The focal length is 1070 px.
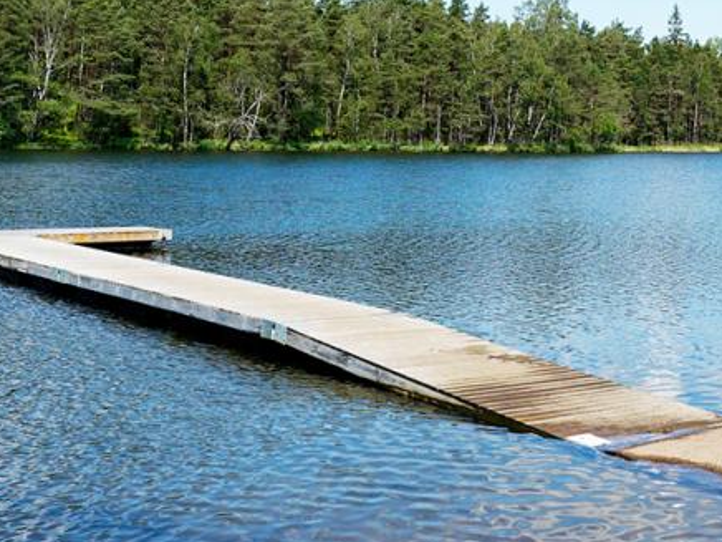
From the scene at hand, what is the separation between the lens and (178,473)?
1257 cm

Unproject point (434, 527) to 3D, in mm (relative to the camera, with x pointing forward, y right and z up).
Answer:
(10882, 749, -2602)

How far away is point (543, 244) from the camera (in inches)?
1469

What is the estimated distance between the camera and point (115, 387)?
16.7m

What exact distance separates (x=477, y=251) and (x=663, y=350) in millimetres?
15509

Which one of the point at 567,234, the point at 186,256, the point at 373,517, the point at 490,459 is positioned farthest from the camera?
the point at 567,234

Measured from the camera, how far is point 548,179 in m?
79.2

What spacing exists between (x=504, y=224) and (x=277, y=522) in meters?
34.8

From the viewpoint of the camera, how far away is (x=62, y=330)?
70.4 ft

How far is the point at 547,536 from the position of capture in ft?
35.0

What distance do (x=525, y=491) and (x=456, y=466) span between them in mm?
1150

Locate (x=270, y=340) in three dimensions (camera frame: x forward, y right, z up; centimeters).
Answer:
(1956, -165, -127)

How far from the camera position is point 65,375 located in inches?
688

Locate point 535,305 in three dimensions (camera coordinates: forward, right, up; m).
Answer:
(24.70, 4.05, -0.81)

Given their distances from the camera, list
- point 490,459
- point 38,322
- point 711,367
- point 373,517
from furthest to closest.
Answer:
1. point 38,322
2. point 711,367
3. point 490,459
4. point 373,517

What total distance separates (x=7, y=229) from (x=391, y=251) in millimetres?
14407

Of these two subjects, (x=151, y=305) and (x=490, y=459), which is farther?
(x=151, y=305)

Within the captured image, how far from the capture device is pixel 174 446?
44.7 ft

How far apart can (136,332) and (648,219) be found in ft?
105

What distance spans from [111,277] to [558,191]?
4618 centimetres

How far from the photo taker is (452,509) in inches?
450

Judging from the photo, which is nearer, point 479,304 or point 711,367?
point 711,367

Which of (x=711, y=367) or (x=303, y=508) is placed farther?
(x=711, y=367)
